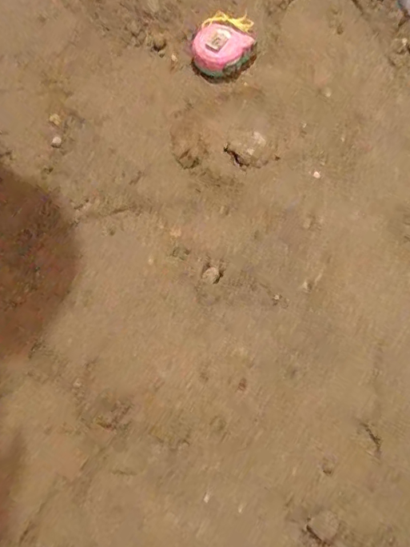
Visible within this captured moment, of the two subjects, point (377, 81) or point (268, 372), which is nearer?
point (268, 372)

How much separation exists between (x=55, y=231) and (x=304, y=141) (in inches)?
12.75

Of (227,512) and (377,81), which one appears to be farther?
(377,81)

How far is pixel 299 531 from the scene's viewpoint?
17.95 inches

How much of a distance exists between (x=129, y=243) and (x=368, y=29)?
434 mm

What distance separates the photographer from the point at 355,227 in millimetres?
530

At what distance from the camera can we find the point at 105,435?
47.1 cm

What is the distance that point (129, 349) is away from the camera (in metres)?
0.487

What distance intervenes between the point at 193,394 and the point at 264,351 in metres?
0.088

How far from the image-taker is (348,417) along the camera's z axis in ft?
1.561

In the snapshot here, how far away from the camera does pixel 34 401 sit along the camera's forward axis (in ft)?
1.547

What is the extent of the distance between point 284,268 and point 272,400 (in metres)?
0.143

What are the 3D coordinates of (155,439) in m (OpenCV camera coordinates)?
(-0.051, 0.168, 0.470)

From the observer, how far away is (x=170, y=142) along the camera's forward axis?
0.562 m

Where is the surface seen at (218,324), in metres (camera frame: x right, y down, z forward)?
(0.014, 0.054, 0.496)

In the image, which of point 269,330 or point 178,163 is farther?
point 178,163

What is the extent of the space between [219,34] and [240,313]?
359 mm

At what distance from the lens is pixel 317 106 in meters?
0.579

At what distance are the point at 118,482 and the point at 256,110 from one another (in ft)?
1.515

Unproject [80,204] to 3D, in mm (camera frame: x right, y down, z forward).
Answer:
(-149, -83, 534)

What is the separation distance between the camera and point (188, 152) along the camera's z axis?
1.832ft
